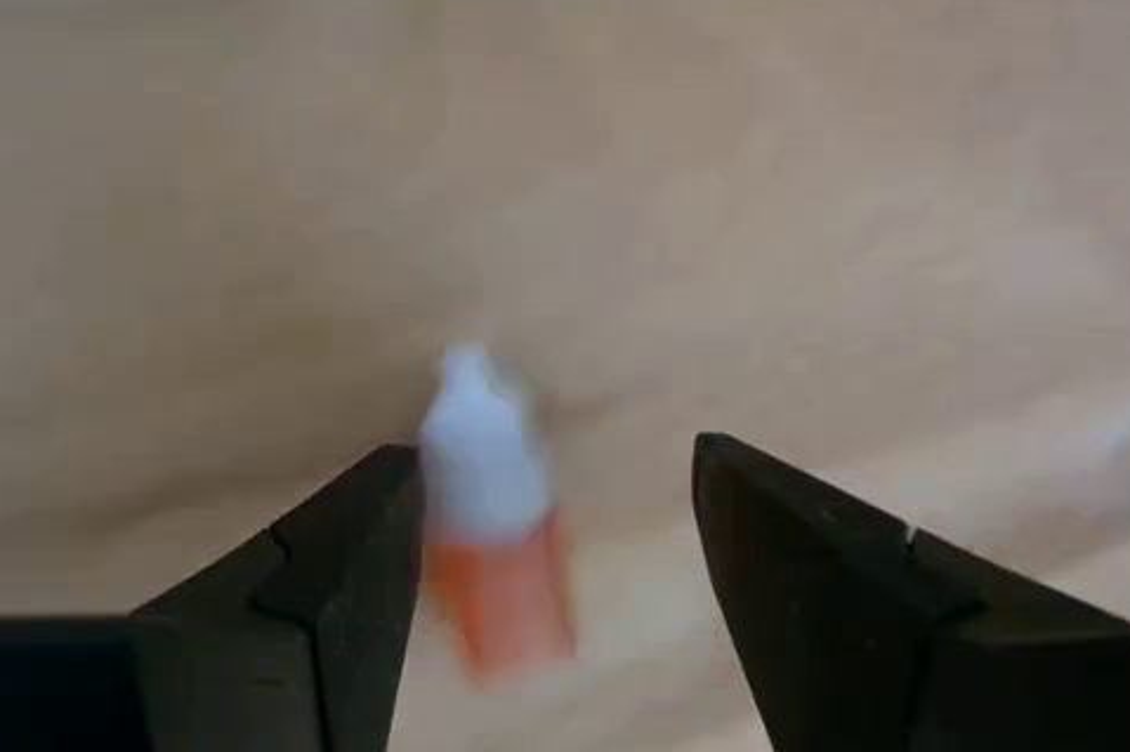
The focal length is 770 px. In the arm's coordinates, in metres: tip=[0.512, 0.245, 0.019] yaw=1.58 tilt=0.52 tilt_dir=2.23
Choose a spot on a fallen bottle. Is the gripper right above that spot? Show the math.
Fallen bottle: pixel (489, 522)
Where the gripper would land: (527, 447)
Offset right in the image ≈ -0.006 m
Offset up in the image ≈ -0.011 m
Image right, in the arm's axes = (cos(yaw), sin(yaw)) = (cos(1.58), sin(1.58)) = (-0.009, 1.000)
Image up, in the arm's axes = (-sin(yaw), cos(yaw)) = (-1.000, -0.009)
Move = offset right * image right + offset up * image up = -0.006 * (-0.009, 1.000) + (-0.011) * (-1.000, -0.009) = (0.011, -0.006) m
New position = tip + move = (0.512, 0.245) + (0.011, -0.006) = (0.523, 0.239) m
Length of the move = sqrt(0.011^2 + (-0.006)^2) = 0.013 m
Lined up (within 0.02 m)? 0.013 < 0.02, so yes
